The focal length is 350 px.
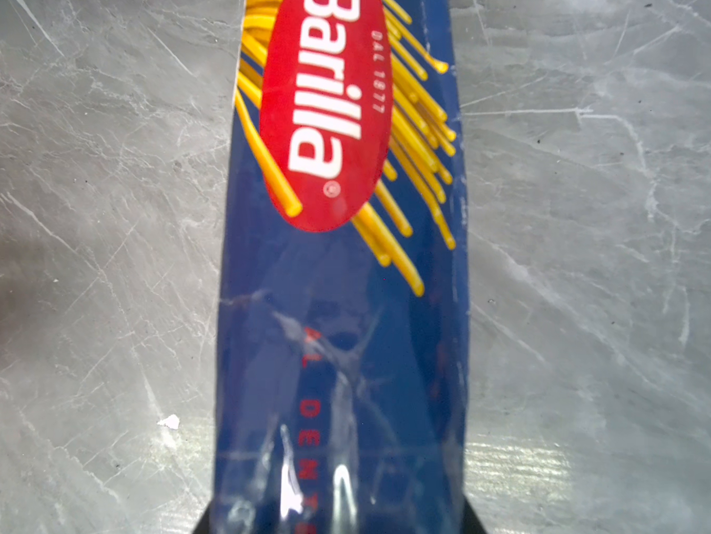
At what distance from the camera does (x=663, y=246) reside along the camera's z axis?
0.19m

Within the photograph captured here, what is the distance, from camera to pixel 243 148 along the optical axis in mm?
81

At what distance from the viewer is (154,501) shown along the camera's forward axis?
0.675 ft

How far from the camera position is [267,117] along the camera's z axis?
0.08 meters

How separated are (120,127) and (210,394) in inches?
7.76

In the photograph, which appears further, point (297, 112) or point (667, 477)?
point (667, 477)

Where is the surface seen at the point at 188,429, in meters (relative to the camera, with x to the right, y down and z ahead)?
(-0.098, 0.088, 0.210)

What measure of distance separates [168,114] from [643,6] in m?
0.32

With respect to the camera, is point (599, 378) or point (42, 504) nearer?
point (599, 378)

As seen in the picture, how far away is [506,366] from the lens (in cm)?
19.2

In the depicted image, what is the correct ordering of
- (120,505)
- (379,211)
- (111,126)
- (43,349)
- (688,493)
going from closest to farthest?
(379,211) → (688,493) → (120,505) → (43,349) → (111,126)

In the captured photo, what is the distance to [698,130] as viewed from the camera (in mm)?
199

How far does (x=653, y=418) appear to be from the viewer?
17.9cm

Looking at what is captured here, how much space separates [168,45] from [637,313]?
354 mm

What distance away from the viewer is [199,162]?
24.2 centimetres

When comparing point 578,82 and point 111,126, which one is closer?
point 578,82

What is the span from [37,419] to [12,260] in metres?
0.11

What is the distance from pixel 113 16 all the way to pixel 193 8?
0.07 m

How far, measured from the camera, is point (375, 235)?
74mm

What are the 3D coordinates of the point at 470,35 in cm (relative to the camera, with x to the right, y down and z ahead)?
(7.6, -14.4, 22.9)

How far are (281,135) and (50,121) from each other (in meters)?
0.30

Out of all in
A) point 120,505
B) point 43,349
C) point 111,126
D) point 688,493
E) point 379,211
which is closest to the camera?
point 379,211

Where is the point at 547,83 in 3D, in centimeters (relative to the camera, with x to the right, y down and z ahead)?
(11.8, -10.6, 21.6)
